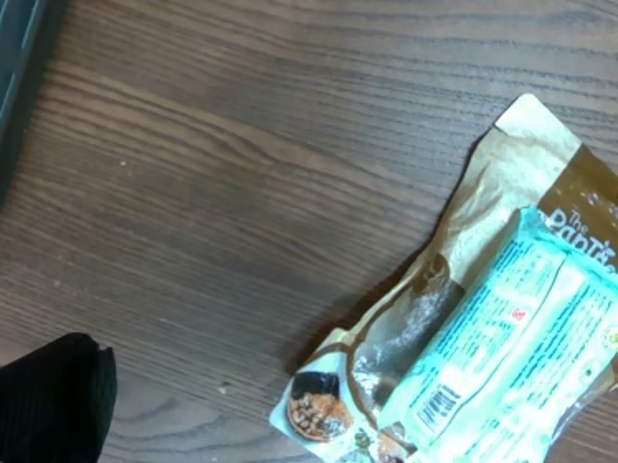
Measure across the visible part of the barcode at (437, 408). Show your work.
Actual span ~ 2.1 cm
Edges: (426, 424), (451, 391)
Span in pixels = sqrt((451 - 426)**2 + (424 - 391)**2) = 41 px
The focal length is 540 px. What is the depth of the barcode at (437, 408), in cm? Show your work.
Distance from the camera = focal length * actual span / span in pixels = 540 * 2.1 / 41 = 27.7 cm
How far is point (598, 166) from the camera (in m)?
0.295
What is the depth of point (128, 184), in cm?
29.8
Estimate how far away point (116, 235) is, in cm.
29.9
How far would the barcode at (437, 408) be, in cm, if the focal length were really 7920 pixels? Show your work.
Distance from the camera = focal length * actual span / span in pixels = 7920 * 2.1 / 41 = 405.7 cm
